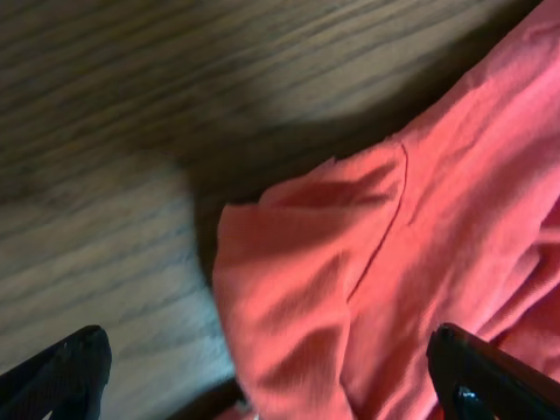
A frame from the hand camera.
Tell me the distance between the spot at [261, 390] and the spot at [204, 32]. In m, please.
0.134 metres
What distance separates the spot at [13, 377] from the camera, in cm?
6.5 centimetres
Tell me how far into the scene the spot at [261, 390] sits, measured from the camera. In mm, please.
143 millimetres
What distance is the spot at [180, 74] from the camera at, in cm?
13.6 centimetres
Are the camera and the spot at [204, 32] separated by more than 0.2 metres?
no
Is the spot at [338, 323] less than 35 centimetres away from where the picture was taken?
yes
